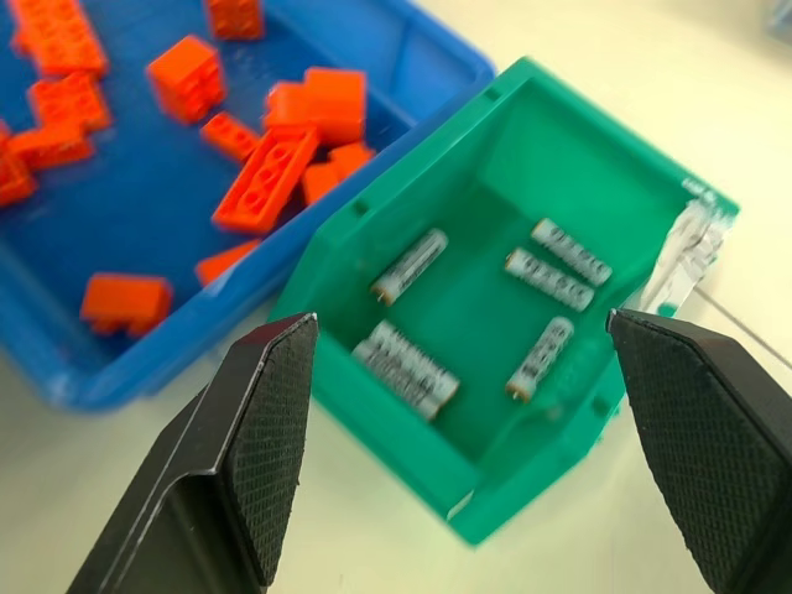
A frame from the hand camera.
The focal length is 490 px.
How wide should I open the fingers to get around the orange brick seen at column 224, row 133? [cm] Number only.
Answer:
1.9
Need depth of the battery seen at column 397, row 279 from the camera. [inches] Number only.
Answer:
9.9
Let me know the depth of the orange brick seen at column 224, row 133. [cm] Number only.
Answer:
26.7
